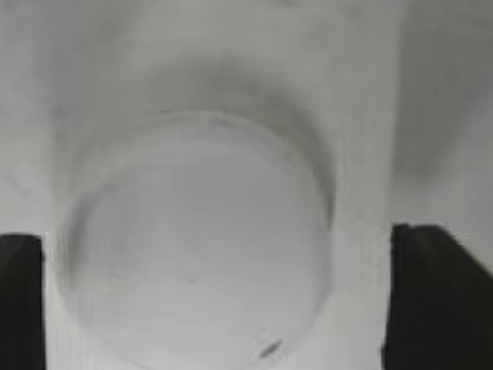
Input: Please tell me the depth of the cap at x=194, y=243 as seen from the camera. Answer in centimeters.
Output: 12.8 cm
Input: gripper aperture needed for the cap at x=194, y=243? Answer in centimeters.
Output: 3.9 cm
